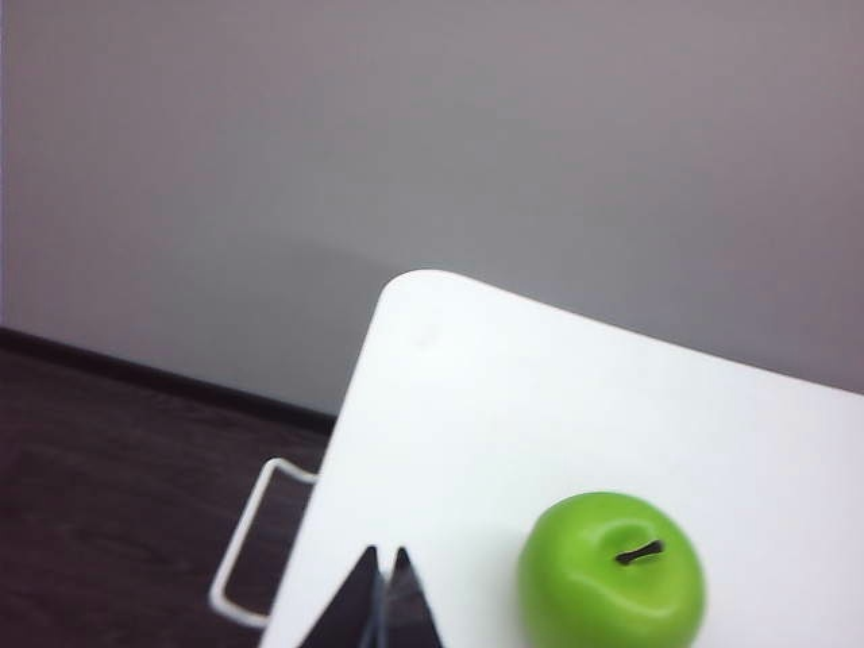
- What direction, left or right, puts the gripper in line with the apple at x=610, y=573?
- right
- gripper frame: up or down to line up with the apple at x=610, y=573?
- down
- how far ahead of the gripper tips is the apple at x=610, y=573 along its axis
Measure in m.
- 0.100 meters
